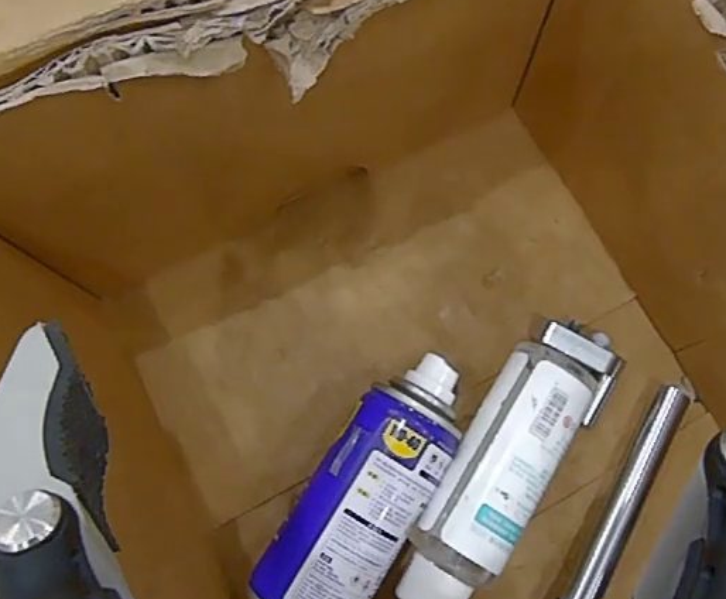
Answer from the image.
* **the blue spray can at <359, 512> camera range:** 25.7 cm
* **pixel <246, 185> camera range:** 28.7 cm
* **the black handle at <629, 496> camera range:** 28.5 cm
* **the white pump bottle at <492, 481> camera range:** 26.2 cm
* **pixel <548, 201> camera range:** 32.5 cm
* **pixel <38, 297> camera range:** 24.9 cm
